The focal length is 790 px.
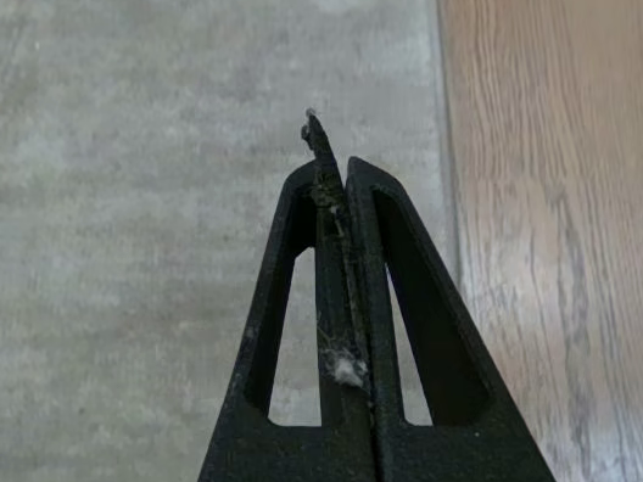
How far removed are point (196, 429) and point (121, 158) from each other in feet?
0.917

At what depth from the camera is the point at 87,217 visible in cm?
76.3

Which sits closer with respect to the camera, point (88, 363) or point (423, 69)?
point (88, 363)

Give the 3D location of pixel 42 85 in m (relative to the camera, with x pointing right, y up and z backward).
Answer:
(-0.295, 0.163, -0.812)

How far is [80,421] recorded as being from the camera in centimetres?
69.6

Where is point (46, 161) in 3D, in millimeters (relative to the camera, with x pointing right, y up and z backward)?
(-279, 80, -783)

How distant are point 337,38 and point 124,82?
9.03 inches

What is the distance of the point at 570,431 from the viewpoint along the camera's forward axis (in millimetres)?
716

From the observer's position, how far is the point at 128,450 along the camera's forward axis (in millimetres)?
689

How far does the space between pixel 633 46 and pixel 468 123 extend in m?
0.203

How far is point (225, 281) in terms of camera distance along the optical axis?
0.744 m

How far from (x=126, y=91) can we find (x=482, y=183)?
0.376 meters

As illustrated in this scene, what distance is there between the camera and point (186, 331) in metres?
0.726

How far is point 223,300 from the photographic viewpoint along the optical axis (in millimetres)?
738

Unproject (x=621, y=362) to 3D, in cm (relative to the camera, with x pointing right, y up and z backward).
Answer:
(27.0, -11.0, -73.7)

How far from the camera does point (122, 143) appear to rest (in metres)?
0.791

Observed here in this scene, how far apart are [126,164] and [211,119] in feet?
0.320

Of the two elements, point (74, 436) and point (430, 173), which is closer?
point (74, 436)

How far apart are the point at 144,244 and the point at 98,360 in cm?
11.9

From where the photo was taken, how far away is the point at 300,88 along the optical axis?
2.681 feet
